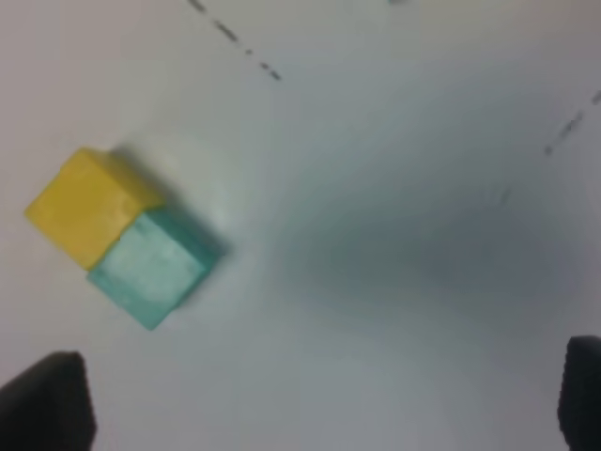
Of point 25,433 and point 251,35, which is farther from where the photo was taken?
point 251,35

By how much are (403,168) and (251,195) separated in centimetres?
7.9

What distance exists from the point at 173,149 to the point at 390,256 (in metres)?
0.12

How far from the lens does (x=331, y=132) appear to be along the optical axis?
292mm

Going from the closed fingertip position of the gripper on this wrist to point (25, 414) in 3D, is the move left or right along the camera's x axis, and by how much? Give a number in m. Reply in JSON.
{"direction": "left", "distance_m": 0.048}

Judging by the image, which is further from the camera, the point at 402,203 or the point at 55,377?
the point at 402,203

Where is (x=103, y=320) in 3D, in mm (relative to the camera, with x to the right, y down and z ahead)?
(-104, 49, 301)

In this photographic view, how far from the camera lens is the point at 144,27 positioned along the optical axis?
0.938ft

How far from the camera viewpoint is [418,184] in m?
0.29

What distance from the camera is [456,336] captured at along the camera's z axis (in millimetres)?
298

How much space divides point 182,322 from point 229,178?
7.9 centimetres

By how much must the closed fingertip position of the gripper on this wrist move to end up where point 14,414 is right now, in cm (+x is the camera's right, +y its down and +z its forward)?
(-4.8, 0.0, -2.8)

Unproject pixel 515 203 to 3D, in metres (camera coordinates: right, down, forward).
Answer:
(0.109, -0.012, 0.296)

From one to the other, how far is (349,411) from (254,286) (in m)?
0.08

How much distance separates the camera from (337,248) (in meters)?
0.30

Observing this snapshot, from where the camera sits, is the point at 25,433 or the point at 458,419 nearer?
the point at 25,433

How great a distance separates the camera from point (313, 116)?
0.29 meters

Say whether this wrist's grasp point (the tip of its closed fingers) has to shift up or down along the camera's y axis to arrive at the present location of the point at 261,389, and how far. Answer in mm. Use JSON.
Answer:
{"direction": "down", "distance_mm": 56}

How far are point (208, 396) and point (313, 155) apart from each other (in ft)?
0.45

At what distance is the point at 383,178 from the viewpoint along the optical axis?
295 mm

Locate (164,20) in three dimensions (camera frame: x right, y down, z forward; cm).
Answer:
(-6.8, -10.2, 28.6)

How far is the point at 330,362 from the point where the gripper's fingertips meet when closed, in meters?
0.18

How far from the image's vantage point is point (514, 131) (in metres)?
0.29

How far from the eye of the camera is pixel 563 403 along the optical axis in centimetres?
12.0

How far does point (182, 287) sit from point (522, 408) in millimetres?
186
